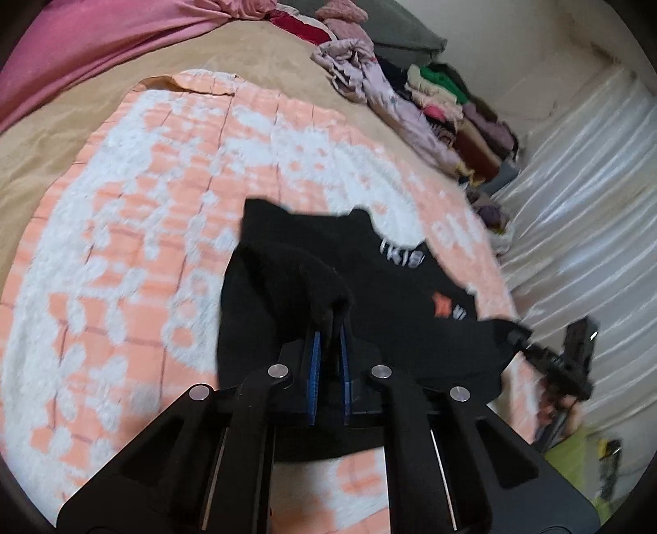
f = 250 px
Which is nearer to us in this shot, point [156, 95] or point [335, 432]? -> Should be point [335, 432].
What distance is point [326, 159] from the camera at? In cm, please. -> The camera is 36 cm from point [326, 159].
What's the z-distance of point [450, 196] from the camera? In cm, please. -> That's 70 cm.
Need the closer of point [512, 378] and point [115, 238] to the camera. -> Going with point [115, 238].
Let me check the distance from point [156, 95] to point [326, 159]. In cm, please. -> Estimated: 27 cm.
